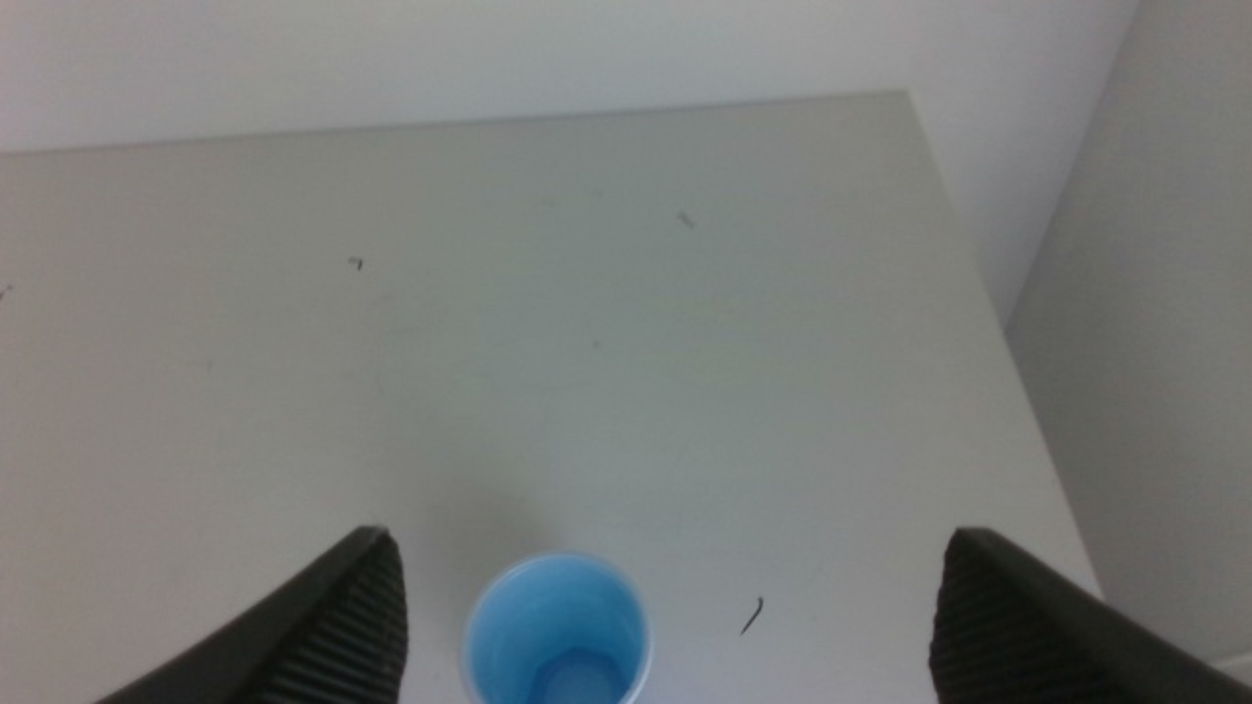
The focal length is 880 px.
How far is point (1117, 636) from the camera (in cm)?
8.7
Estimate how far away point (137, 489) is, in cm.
46.7
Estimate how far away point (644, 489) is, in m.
0.444
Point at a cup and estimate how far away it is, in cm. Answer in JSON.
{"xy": [558, 636], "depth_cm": 38.2}
